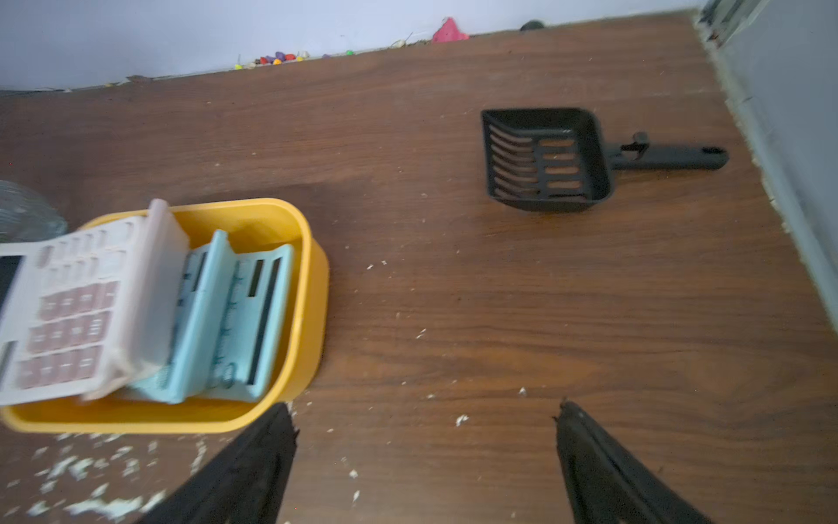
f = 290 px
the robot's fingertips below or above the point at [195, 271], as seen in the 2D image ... below
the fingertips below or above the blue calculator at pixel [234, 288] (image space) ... below
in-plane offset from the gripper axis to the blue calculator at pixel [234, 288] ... left by 170 mm / down by 55 mm
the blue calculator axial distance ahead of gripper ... 162 mm
